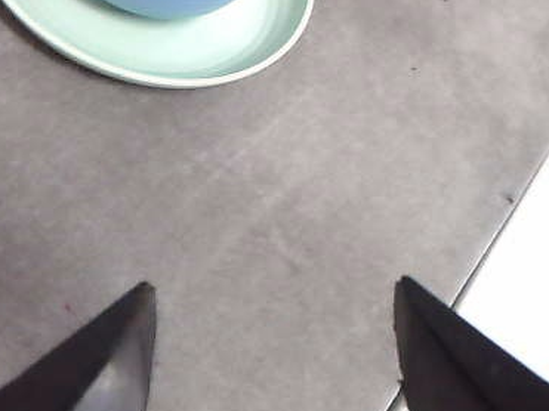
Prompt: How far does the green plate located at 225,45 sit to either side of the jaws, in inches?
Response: Probably 1.3 in left.

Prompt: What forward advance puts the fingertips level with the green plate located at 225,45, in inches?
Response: Roughly 11.5 in.

